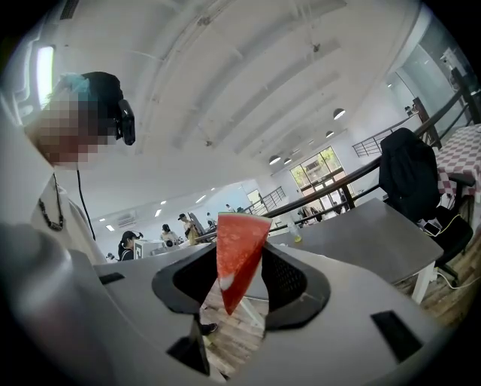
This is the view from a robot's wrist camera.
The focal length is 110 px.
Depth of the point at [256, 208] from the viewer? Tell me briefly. 20.3 feet, roughly.
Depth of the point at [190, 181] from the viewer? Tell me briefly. 10.5 feet, roughly.
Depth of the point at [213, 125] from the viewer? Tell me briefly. 11.0 feet, roughly.
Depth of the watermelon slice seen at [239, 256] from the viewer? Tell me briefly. 0.3 feet, roughly.
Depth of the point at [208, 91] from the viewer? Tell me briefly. 6.8 feet, roughly.
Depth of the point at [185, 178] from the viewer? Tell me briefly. 10.2 feet, roughly.
